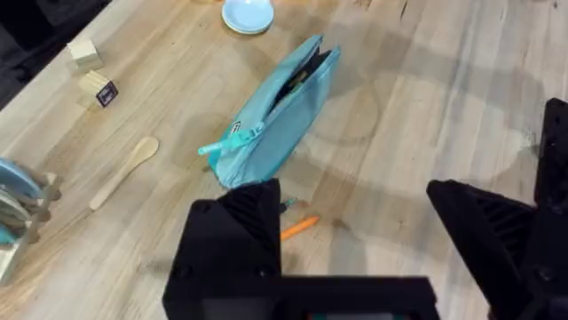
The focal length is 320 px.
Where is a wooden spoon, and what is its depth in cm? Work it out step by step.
Pixel: (145, 150)
Endpoints: (89, 205), (155, 138)
Size in pixels = √((155 - 89)² + (205 - 138)²) = 94 px
Real size ≈ 11.0 cm
Depth = focal length · real size / size in pixels = 320 · 11.0 / 94 = 37.4 cm
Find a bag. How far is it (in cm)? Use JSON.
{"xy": [263, 134], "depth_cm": 34.7}
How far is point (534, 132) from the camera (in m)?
0.51
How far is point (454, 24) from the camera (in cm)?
57.9
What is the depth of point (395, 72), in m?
0.52
